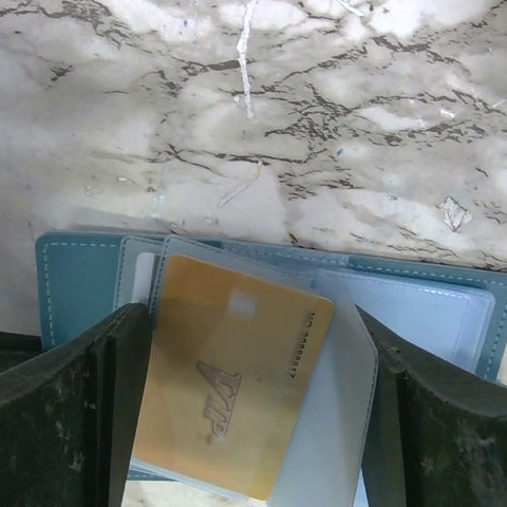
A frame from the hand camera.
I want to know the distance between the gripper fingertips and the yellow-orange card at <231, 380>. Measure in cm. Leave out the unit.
2.3

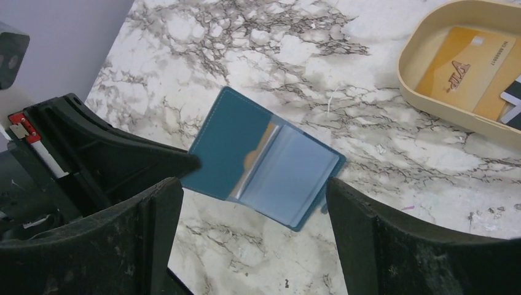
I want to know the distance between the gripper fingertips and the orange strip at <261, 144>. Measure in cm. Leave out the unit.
10.3

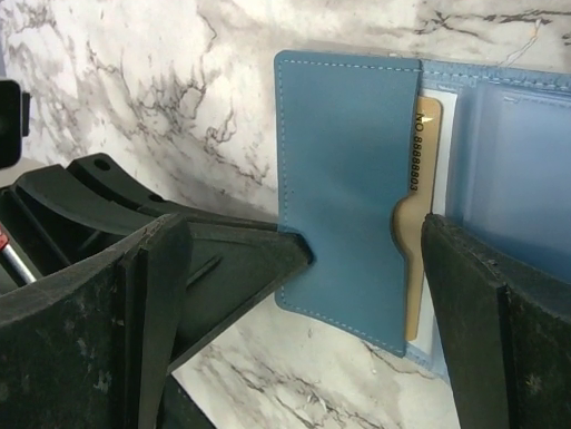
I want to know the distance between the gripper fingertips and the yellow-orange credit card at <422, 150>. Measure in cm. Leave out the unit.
4.2

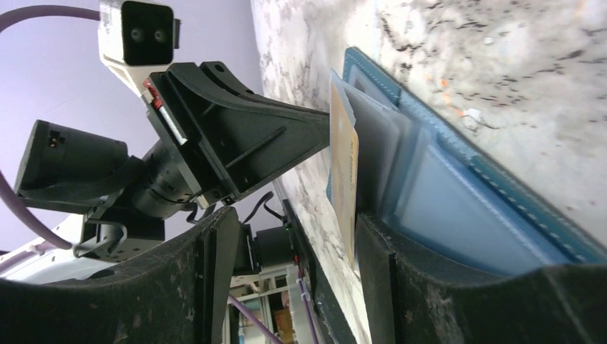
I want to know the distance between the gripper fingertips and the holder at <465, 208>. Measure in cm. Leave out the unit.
7.9

